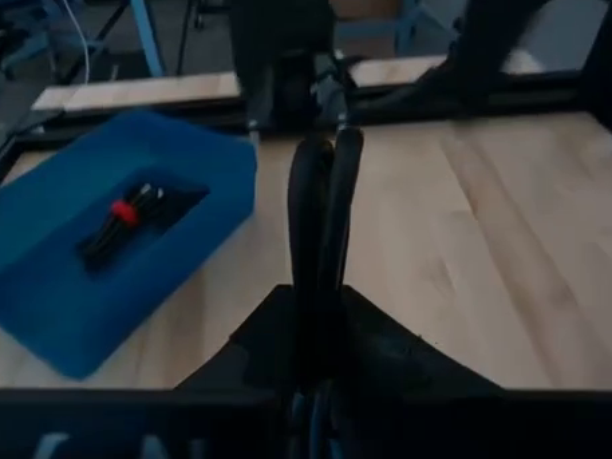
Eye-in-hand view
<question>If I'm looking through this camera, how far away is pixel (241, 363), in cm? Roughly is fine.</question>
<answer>About 7 centimetres from the camera.</answer>
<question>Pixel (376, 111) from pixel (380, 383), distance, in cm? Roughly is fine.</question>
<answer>I get 51 centimetres.</answer>
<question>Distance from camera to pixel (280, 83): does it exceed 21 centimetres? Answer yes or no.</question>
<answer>yes</answer>
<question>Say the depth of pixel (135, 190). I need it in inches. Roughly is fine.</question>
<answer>It's about 18 inches away.</answer>
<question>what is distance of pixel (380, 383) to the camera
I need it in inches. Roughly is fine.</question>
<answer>About 3 inches.</answer>
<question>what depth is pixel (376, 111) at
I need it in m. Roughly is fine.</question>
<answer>About 0.55 metres from the camera.</answer>
